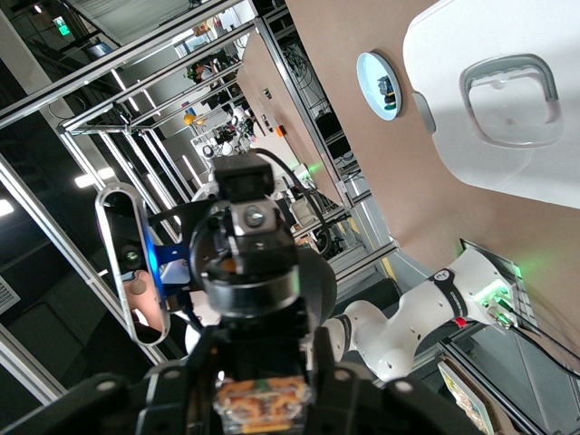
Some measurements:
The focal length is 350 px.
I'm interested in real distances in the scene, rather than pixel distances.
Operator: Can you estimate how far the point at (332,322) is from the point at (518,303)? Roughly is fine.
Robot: 455mm
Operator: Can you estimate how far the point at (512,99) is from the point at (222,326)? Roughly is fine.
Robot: 363mm
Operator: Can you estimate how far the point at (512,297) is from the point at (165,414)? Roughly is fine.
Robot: 952mm
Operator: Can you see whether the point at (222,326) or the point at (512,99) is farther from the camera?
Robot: the point at (512,99)
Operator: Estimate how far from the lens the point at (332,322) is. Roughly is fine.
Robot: 874mm
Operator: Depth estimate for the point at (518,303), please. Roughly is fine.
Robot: 843mm
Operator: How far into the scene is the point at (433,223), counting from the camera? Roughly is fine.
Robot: 1083mm
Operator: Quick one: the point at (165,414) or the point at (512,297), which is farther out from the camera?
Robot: the point at (512,297)
